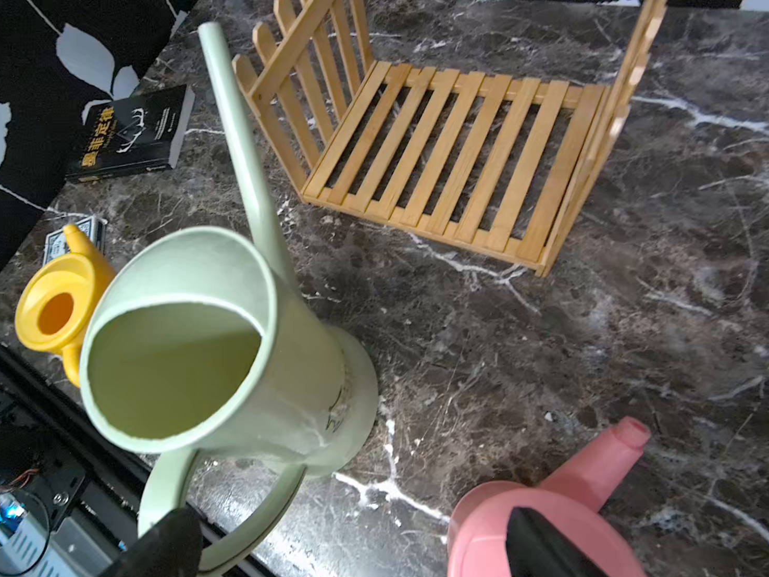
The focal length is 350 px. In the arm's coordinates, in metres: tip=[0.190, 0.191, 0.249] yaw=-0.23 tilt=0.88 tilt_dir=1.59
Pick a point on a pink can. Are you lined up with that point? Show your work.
Pink can: pixel (588, 533)
Spot straight below the gripper: (426, 489)
Error right in the image ≈ 0.089 m
Error up in the image ≈ -0.013 m
Image right, in the arm's axes = (cos(yaw), sin(yaw)) = (cos(-0.23), sin(-0.23)) = (0.974, -0.228)
Image up, in the arm's axes = (-sin(yaw), cos(yaw)) = (0.228, 0.974)
Move = error right · image right + error up · image up = 0.089 · (0.974, -0.228) + (-0.013) · (0.228, 0.974) = (0.084, -0.033) m
Target = tip + move = (0.190, 0.191) + (0.084, -0.033) = (0.274, 0.158) m
Length of the move = √(0.084² + (-0.033)²) = 0.090 m
Lined up (within 0.02 m)? 0.090 ≥ 0.02, so no
